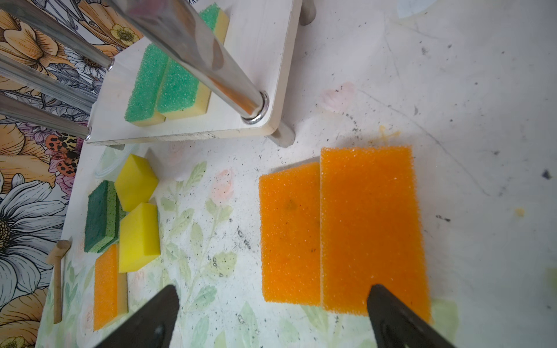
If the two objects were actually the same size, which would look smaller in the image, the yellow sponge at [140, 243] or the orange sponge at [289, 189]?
the yellow sponge
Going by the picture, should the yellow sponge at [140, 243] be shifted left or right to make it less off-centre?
right
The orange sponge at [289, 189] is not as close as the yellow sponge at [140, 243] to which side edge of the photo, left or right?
left
